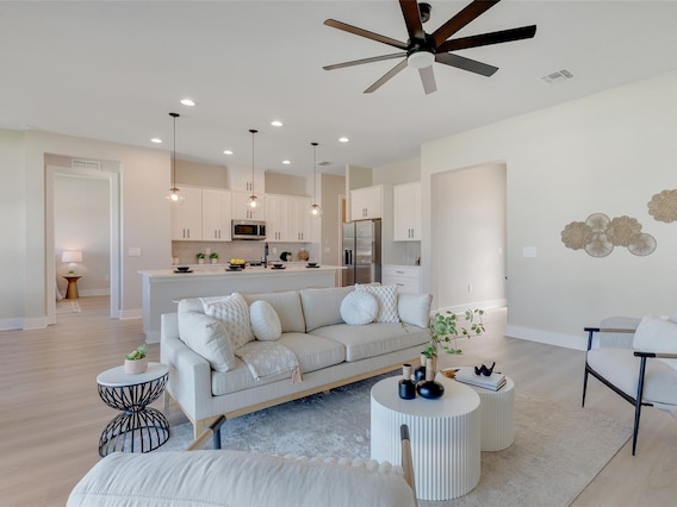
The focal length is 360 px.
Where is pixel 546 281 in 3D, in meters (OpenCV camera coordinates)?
(2.74, 0.37, 4.58)

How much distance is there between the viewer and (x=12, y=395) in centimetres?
313

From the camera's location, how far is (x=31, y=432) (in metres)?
2.52

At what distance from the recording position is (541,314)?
15.2ft

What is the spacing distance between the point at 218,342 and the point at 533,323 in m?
4.18

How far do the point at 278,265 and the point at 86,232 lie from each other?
250 inches

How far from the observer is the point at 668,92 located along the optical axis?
3562mm

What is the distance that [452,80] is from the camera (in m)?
3.70

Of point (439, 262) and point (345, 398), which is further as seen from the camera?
point (439, 262)

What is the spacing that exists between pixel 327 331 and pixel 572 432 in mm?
1970

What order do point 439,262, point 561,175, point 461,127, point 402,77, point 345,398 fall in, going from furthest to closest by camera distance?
point 439,262 → point 461,127 → point 561,175 → point 402,77 → point 345,398

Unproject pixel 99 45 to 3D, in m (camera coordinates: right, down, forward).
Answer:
(-2.07, -1.81, 3.19)

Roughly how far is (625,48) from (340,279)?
5.97 meters

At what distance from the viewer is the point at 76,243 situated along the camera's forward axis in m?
9.15

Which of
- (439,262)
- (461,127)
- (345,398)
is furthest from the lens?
(439,262)

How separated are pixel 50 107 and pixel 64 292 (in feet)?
19.3

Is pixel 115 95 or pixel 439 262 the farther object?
pixel 439 262

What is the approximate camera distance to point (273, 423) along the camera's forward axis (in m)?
2.58

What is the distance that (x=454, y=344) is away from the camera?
4.40 meters

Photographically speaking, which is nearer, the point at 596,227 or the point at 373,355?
the point at 373,355

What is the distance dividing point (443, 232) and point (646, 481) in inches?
186

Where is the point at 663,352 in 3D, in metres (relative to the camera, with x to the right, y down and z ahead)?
(2.05, 0.63, 2.17)

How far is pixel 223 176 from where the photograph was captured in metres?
7.90
